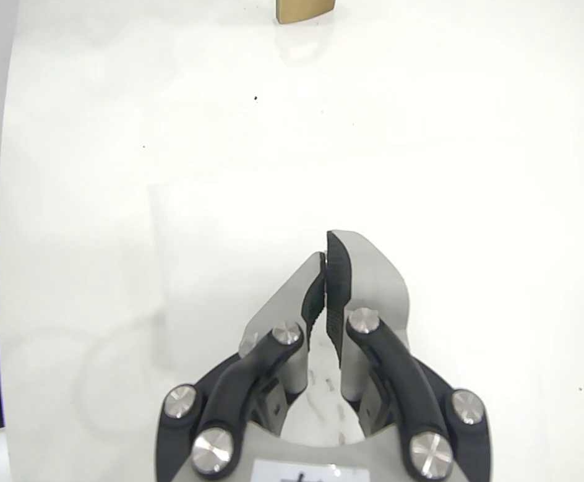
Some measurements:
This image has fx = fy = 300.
Would you say the white table at pixel (x=468, y=124) lies more than 40 centimetres from where the camera is? True or false?
false
What is the depth value of the surface at (x=12, y=342)? Give it in cm.
It's 16.3 centimetres away.
What depth does the camera see the surface at (x=542, y=247) at? Give it in cm.
The depth is 18.6 centimetres.
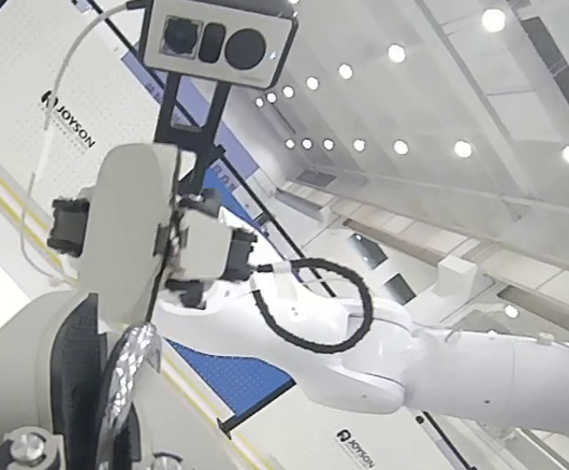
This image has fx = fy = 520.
Would you say the silver shackle at pixel (x=127, y=374) lies more than 27 centimetres from where the camera is? True or false?
false
What is the depth value of the surface at (x=416, y=262)? Give it in cm.
It's 679.3 centimetres away.
What depth does the camera see the surface at (x=261, y=67) at? Give it in cm.
The depth is 25.7 centimetres.
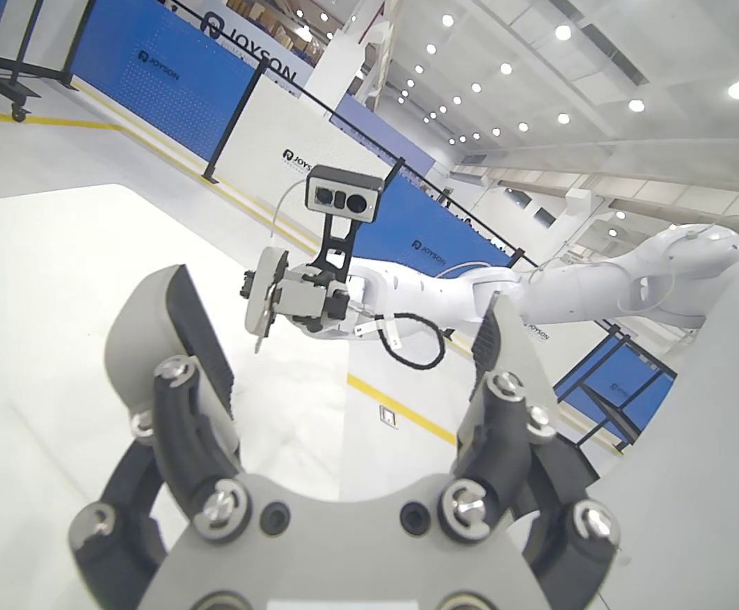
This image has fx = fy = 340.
Would you say the surface at (x=158, y=81) lies more than 140 centimetres from where the camera is? True or false?
true
What is the depth value of the surface at (x=65, y=229)? Give it in cm.
It's 43.7 centimetres away.
What depth does the camera see the surface at (x=125, y=168) at? Give it in cm.
The depth is 198.8 centimetres.
